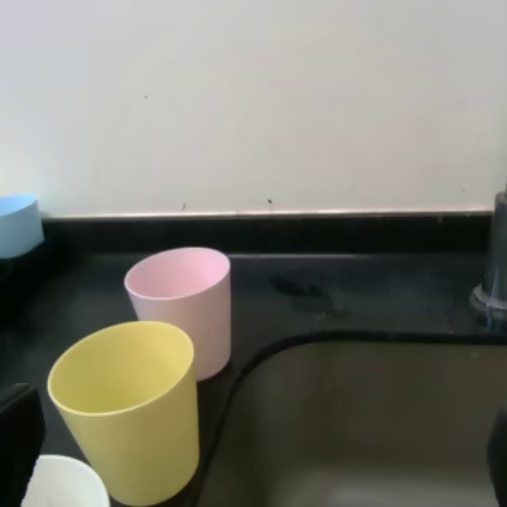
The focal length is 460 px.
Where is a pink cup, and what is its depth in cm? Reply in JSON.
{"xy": [178, 280], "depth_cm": 35.6}
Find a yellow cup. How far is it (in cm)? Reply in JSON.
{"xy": [121, 378], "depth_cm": 27.6}
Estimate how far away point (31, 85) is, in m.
0.485
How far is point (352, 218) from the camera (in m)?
0.470
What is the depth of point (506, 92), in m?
0.406
